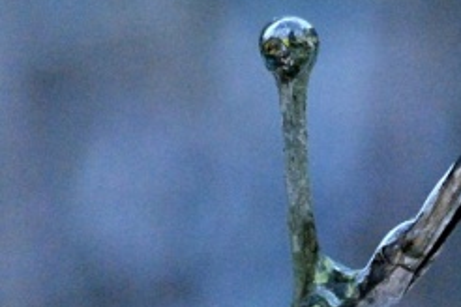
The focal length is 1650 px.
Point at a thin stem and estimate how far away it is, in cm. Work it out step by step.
Location: (291, 87)
Edge pixels: (287, 19), (302, 296)
Size in pixels = √((302 - 287)² + (296 - 19)²) = 277 px
Physical size ≈ 2.1 cm
Distance = focal length × physical size / size in pixels = 1650 × 2.1 / 277 = 12.5 cm
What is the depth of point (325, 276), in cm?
13.2
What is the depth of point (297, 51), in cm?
12.4
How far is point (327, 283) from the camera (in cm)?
13.2
